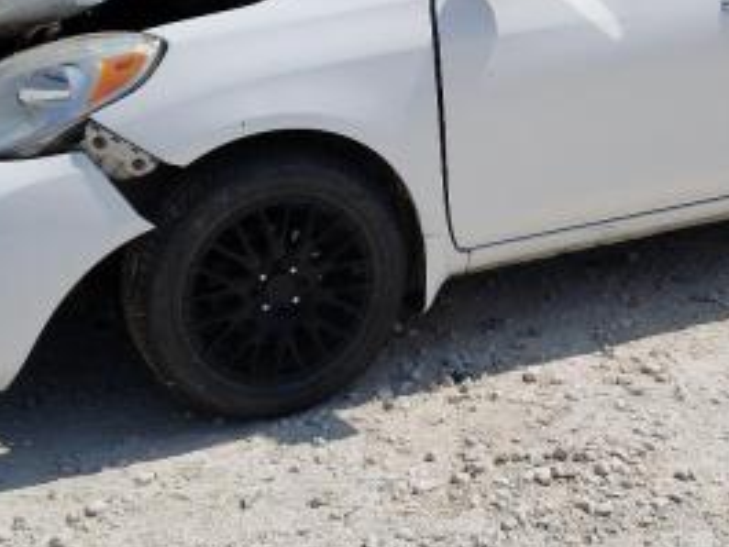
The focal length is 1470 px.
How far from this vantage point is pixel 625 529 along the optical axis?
3.40m

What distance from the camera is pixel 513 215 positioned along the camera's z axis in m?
4.03

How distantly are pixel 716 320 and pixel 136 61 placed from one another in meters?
1.97

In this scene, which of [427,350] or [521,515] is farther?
[427,350]

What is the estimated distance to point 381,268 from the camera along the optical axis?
3877 millimetres

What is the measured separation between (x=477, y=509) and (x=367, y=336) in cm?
63

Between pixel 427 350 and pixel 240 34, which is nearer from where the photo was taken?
pixel 240 34

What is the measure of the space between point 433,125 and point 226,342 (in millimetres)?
766

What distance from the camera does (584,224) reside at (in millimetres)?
4150

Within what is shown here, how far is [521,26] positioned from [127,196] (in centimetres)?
114

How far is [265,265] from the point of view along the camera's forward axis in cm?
376

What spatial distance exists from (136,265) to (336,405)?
0.72 metres

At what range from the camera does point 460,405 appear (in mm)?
4020

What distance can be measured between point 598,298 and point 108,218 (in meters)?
1.77

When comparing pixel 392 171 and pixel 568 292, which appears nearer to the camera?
pixel 392 171

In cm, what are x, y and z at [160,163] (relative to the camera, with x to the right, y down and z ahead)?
(-49, -26, 355)

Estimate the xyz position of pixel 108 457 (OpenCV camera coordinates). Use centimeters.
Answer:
(-63, 45, 379)

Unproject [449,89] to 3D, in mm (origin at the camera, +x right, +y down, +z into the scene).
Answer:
(223, -481, 3826)

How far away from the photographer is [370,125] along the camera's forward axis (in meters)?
3.74

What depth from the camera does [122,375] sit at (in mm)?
4257

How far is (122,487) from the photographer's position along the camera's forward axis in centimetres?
365
